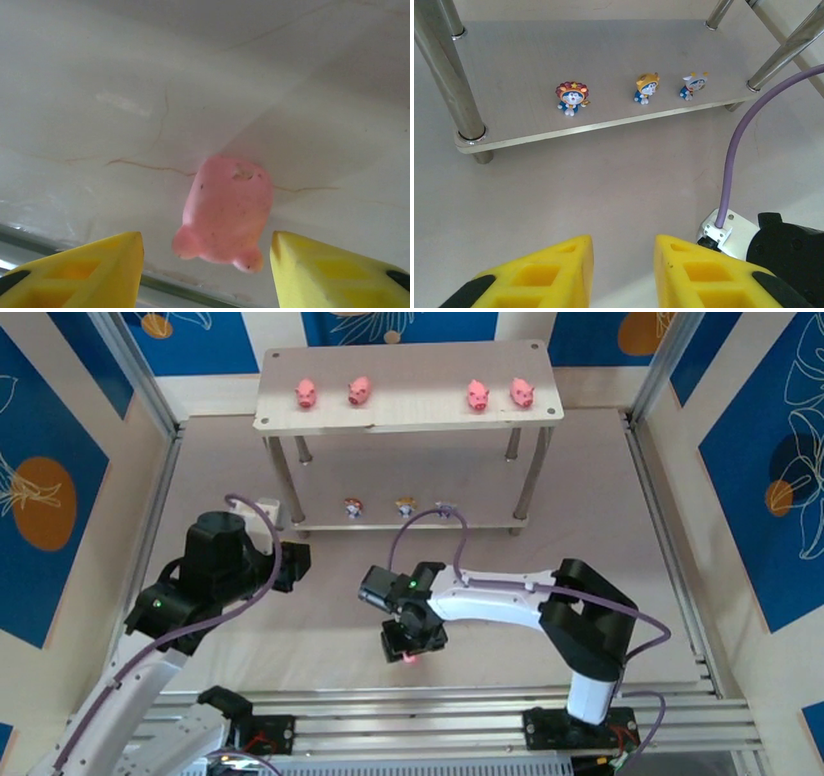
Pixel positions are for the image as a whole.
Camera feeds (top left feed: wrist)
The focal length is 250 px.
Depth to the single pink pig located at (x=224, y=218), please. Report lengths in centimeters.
8.7 centimeters.
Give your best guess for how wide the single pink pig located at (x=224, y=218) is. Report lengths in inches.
1.2 inches.
